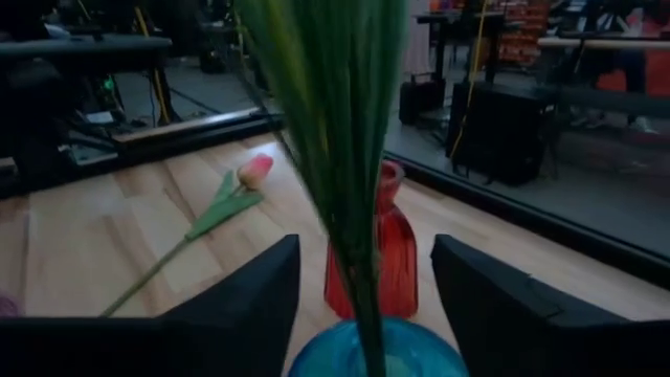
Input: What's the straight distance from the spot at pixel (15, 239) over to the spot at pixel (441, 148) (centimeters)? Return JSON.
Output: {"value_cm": 263.4}
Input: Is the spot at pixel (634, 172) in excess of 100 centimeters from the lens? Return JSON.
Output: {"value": true}
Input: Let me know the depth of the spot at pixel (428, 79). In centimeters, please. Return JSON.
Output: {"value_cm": 326.2}
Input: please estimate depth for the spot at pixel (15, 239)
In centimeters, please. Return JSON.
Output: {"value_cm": 33.9}
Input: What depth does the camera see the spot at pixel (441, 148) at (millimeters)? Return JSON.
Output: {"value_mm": 2684}
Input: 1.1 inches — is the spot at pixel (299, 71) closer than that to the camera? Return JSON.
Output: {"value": false}
